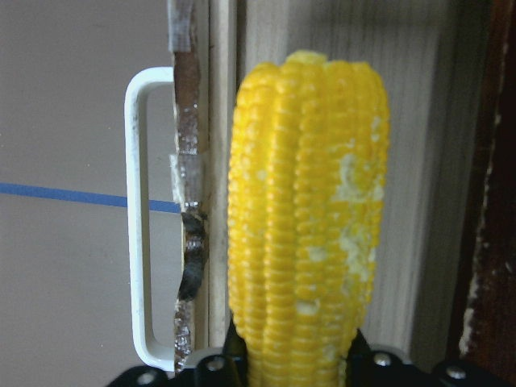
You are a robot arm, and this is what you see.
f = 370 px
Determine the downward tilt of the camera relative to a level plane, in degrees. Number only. 81
